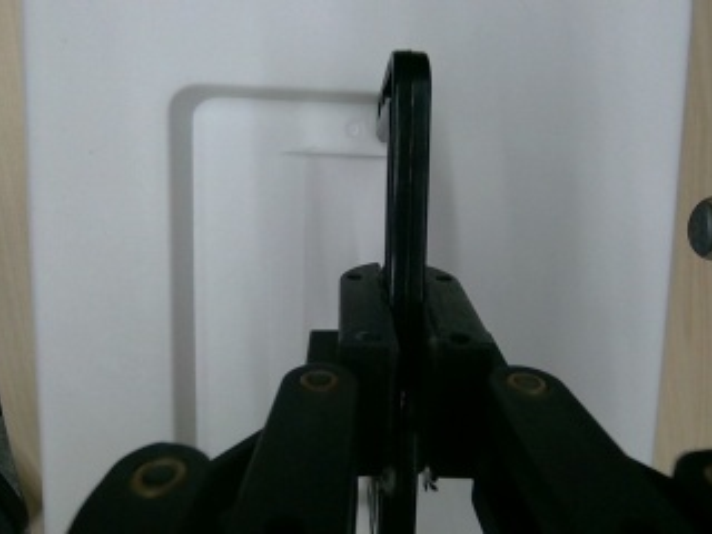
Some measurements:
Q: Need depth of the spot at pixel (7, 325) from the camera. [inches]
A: 11.3
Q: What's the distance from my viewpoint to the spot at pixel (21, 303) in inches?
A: 11.4
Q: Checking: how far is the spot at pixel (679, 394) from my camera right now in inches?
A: 15.2
